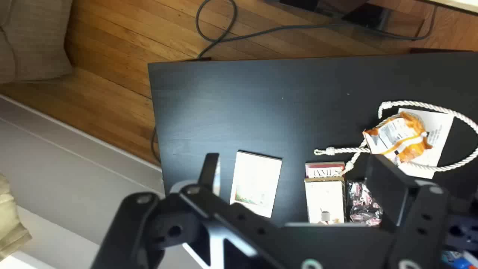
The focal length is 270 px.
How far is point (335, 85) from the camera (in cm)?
71.3
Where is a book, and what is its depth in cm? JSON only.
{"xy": [256, 167], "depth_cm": 82.3}
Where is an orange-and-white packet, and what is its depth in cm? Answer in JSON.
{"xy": [396, 139], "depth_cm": 65.7}
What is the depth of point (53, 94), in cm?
147.0
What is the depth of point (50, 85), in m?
1.455
